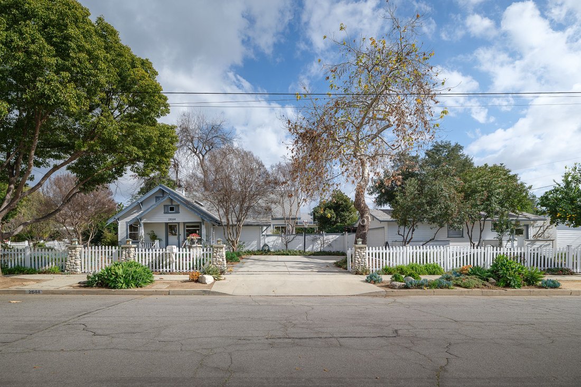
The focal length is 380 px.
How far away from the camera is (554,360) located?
5.43 m

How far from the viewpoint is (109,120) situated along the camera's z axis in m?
13.9

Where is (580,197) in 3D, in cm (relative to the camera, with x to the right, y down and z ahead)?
(1324, 17, 1736)

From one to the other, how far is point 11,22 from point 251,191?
15147 mm

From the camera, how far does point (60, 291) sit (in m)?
11.9

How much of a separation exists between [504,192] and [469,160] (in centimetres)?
2165

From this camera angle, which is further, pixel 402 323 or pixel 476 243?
pixel 476 243

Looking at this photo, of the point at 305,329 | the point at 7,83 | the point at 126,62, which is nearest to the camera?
the point at 305,329

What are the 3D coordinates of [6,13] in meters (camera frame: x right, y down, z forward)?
(-8.77, -5.55, 11.73)

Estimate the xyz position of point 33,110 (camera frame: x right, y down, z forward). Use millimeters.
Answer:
(-8704, -2809, 12867)

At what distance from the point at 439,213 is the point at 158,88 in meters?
15.1

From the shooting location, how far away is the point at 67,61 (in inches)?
473

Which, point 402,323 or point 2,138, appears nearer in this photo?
point 402,323

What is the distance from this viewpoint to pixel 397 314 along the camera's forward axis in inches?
341

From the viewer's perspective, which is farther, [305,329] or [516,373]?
[305,329]

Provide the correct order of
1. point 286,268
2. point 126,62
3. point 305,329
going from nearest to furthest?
point 305,329, point 126,62, point 286,268

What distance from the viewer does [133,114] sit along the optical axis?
50.3 ft

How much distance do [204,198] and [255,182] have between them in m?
4.69

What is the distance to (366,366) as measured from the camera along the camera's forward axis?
5125mm

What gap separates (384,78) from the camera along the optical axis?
57.2 ft

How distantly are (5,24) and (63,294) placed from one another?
27.3ft

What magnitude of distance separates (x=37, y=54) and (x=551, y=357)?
1439 centimetres

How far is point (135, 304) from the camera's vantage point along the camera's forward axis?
32.3ft
